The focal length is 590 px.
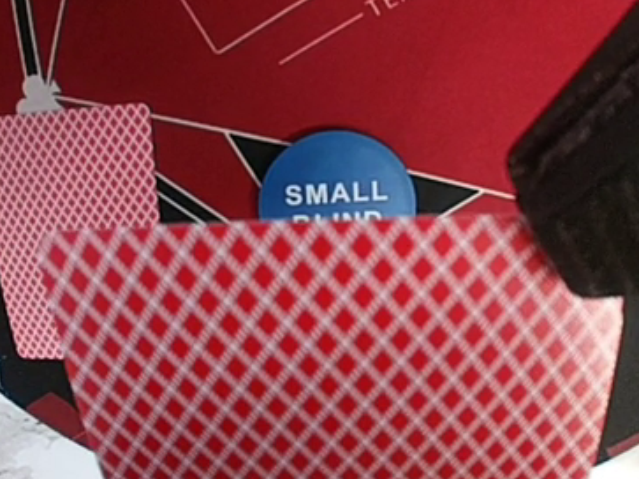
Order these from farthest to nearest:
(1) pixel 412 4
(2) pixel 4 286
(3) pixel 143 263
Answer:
(2) pixel 4 286
(1) pixel 412 4
(3) pixel 143 263

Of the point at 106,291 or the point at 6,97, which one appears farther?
the point at 6,97

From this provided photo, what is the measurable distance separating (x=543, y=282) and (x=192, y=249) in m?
0.037

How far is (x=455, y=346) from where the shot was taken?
6.2 centimetres

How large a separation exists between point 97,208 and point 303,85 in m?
0.077

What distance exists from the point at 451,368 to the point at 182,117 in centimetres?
13.7

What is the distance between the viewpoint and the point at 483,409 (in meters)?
0.064

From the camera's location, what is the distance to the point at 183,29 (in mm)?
168

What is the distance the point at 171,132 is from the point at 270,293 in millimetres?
130

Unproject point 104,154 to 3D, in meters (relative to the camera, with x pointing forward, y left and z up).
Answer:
(0.179, 0.068, 0.027)

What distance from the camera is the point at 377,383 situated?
63mm

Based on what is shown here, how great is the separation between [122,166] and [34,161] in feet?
0.103

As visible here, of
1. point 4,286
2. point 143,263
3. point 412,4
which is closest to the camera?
point 143,263

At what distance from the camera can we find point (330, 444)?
0.066 m

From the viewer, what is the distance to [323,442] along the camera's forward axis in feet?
0.217

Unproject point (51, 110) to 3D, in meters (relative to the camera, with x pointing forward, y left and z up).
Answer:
(0.174, 0.086, 0.041)

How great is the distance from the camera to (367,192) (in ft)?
0.595

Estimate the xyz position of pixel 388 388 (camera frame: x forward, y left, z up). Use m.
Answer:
(0.063, -0.007, -0.016)

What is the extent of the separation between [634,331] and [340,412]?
185 mm

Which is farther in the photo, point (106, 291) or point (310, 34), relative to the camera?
point (310, 34)

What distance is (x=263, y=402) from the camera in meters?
0.064

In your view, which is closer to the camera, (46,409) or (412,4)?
(412,4)

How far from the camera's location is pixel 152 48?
16.9 cm
